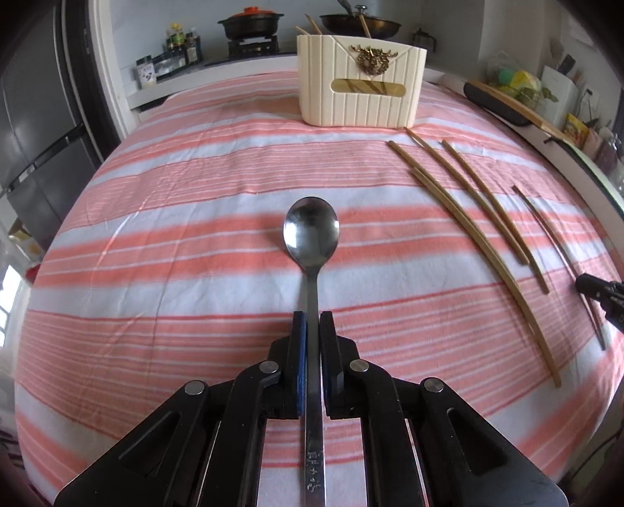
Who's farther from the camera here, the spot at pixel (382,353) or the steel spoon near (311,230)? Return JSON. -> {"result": "steel spoon near (311,230)"}
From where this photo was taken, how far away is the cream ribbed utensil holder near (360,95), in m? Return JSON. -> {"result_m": 0.244}
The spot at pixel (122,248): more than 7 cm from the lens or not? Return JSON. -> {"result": true}
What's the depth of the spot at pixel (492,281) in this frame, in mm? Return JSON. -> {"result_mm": 139}
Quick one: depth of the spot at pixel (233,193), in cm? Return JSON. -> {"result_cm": 19.5}
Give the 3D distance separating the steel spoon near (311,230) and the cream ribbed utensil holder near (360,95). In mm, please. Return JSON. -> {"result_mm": 215}
